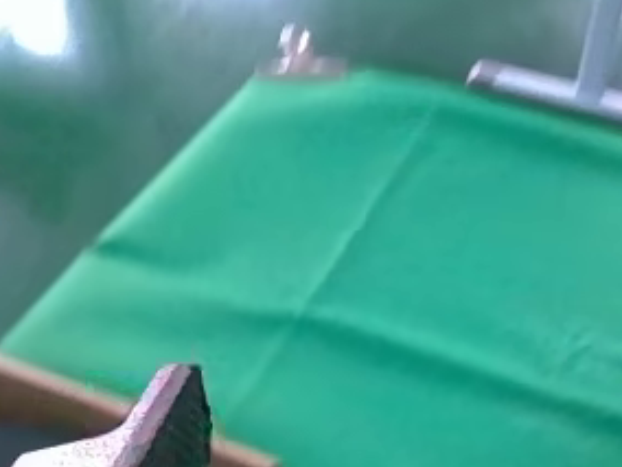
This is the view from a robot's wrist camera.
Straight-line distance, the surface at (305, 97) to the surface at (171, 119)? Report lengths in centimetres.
Approximately 146.7 centimetres.
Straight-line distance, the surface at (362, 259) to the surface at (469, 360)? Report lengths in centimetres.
Approximately 11.6 centimetres.
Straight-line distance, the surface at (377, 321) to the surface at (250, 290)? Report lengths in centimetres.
Approximately 8.7 centimetres.
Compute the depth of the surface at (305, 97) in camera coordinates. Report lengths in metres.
Looks like 0.831 metres.
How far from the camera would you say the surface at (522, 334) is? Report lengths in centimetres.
The depth is 61.3 centimetres.
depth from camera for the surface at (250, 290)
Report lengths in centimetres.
I'd estimate 64.0 centimetres.
